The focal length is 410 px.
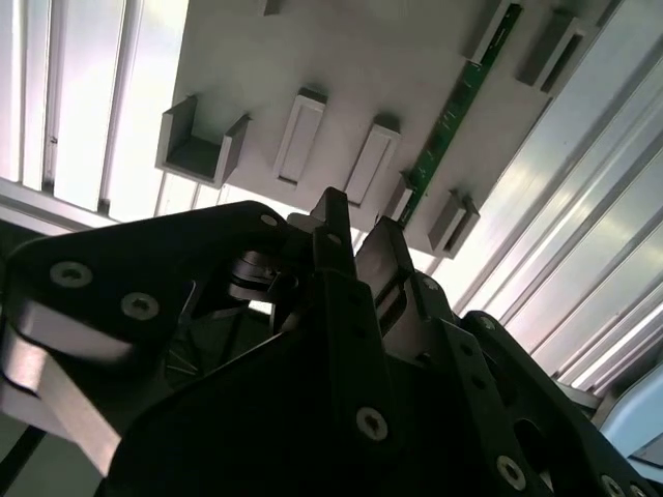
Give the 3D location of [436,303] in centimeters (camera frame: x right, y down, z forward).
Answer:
(3.1, 1.7, 11.8)

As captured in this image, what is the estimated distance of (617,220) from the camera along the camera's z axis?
27.9 centimetres

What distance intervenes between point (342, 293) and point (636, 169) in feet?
0.864

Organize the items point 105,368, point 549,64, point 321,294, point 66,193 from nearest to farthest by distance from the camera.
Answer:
1. point 105,368
2. point 321,294
3. point 549,64
4. point 66,193

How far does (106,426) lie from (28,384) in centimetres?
2.3

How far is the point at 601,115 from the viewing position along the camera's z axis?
0.802 ft

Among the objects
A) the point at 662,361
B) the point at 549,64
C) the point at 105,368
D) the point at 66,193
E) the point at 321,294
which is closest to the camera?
the point at 105,368

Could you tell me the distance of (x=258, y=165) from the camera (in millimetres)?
265

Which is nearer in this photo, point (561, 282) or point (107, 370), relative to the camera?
point (107, 370)

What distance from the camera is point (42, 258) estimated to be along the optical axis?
0.235ft

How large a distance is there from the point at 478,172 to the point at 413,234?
5.9 centimetres

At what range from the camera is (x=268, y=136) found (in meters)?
0.255

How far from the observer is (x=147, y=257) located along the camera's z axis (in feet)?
0.271

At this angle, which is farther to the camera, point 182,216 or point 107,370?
point 182,216

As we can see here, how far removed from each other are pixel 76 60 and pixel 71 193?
0.093m

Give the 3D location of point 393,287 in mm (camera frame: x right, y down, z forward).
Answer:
(20, 13, 130)

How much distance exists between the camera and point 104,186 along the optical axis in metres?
0.288

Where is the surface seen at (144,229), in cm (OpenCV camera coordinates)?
(-4.1, -0.4, 9.0)

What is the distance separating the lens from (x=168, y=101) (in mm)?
254

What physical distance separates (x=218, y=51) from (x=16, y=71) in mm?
131

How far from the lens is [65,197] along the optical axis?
11.53 inches

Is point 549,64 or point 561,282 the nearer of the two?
point 549,64

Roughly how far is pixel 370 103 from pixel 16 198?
263mm
